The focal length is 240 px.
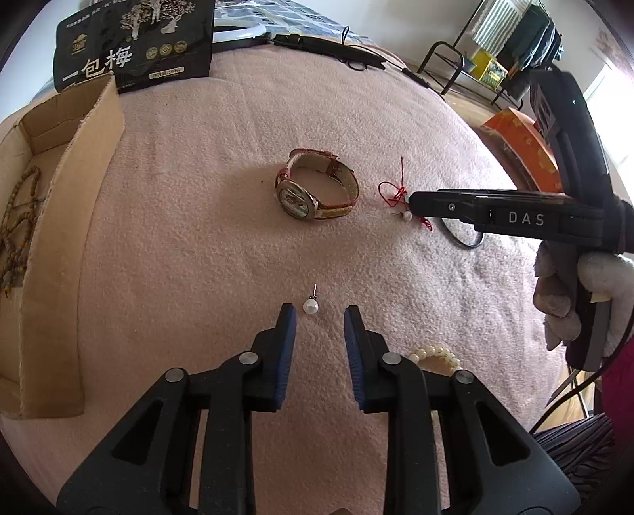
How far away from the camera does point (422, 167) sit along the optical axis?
238 mm

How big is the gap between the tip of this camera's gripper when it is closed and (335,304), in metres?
0.021

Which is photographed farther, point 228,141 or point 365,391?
point 228,141

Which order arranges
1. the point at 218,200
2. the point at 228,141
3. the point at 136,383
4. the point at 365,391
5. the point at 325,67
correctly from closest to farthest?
1. the point at 365,391
2. the point at 136,383
3. the point at 218,200
4. the point at 228,141
5. the point at 325,67

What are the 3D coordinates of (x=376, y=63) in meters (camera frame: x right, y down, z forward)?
(0.110, -0.353, 0.353)

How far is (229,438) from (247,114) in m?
0.247

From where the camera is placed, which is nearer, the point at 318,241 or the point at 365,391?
the point at 365,391

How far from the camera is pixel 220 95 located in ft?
0.702

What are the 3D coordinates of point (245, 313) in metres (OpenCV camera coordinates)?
(-0.041, 0.036, 0.132)

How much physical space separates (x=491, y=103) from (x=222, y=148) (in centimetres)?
316.9

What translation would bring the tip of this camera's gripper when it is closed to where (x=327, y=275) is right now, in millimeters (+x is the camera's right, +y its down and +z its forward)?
(6, -19, 25)

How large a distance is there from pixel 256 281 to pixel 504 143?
1763 millimetres

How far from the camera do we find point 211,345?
0.118 meters

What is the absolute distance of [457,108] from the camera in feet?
4.311

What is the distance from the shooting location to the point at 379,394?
65 mm

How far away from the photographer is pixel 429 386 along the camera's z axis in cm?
6.6

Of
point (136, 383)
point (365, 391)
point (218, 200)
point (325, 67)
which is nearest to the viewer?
point (365, 391)

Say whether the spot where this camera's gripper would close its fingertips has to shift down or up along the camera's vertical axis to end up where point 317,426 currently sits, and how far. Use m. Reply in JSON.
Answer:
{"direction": "down", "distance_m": 0.066}

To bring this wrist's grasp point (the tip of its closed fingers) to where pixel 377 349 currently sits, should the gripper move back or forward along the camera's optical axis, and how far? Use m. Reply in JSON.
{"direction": "back", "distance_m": 0.046}

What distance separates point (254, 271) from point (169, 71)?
280 millimetres

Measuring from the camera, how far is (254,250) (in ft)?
0.490

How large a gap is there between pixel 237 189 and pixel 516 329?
0.967 feet

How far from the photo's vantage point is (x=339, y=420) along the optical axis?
118 millimetres

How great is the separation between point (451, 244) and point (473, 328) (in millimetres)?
80

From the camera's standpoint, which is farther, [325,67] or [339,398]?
[325,67]

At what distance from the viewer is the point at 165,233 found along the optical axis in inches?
5.38

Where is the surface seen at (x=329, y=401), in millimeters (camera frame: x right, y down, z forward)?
(7, 87, 122)
